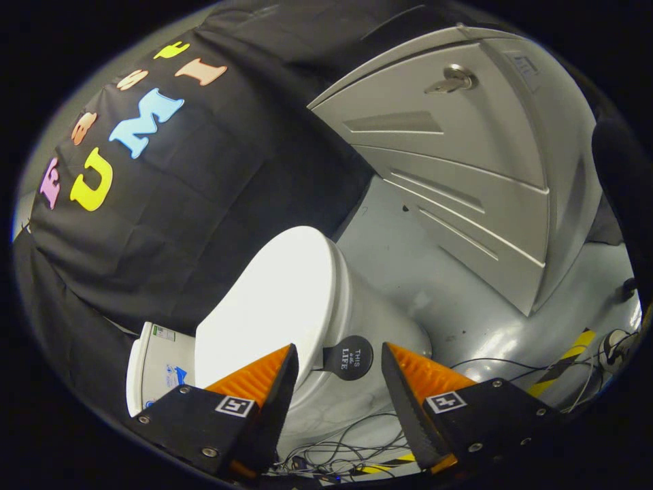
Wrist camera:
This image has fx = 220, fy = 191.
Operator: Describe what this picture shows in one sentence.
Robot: A two-jawed gripper with orange parts is in front of a white toilet with its lid closed, beside a grey cabinet with keys in its lock and a black cloth backdrop decorated with colourful letters.
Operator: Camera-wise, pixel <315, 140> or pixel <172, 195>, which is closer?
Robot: pixel <172, 195>
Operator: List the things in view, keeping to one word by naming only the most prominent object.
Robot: Toilet
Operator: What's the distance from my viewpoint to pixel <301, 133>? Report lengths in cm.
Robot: approx. 98.4 cm
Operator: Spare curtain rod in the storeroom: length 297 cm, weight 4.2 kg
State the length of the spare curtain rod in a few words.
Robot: 297 cm
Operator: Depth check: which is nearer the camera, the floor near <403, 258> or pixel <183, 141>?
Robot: the floor near <403, 258>
